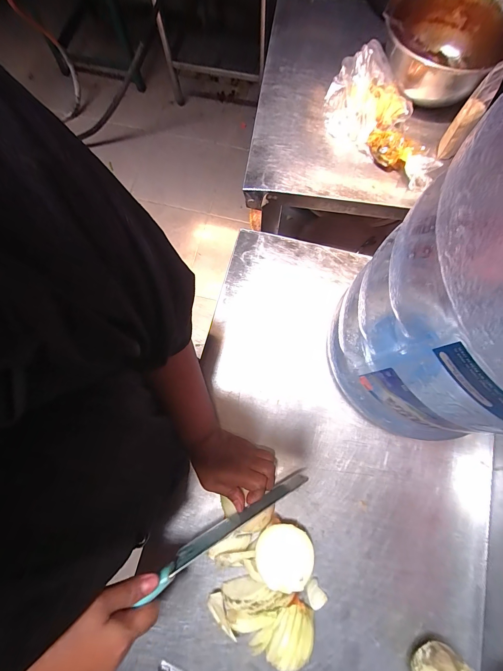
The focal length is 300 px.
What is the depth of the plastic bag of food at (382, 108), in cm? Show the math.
Endpoints: (348, 56), (419, 193)
Physical span ≈ 28.8 cm
Apparent span = √((419 - 348)² + (193 - 56)²) = 154 px
Distance from the camera = focal length · physical span / apparent span = 300 · 28.8 / 154 = 56.1 cm
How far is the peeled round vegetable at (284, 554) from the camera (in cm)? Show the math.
Endpoints: (284, 523), (284, 593)
Physical span ≈ 9.6 cm
Apparent span = 593 - 523 = 70 px
Distance from the camera = focal length · physical span / apparent span = 300 · 9.6 / 70 = 41.1 cm
